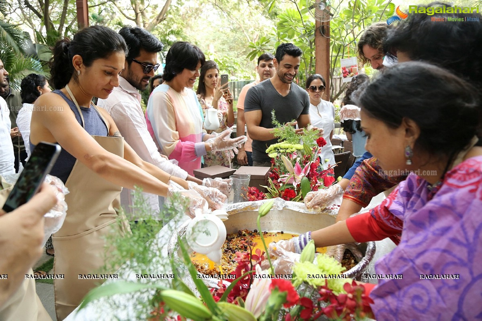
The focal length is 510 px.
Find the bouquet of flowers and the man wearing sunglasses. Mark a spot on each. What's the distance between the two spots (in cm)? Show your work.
Bouquet of flowers: at (295, 165), depth ≈ 209.5 cm
Man wearing sunglasses: at (133, 110), depth ≈ 210.8 cm
Offset in the image plane ≈ 70.0 cm
Depth offset = 210.8 - 209.5 = 1.3 cm
Total distance = sqrt(offset in the image plane^2 + depth offset^2) = sqrt(70.0^2 + 1.3^2) = 70.0 cm
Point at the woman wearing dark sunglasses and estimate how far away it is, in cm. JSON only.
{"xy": [321, 113], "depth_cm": 367.2}
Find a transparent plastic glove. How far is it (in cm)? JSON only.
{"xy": [57, 209], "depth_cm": 136.1}
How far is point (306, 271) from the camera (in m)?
1.179
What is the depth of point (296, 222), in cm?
181.5
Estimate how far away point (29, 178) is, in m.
1.189
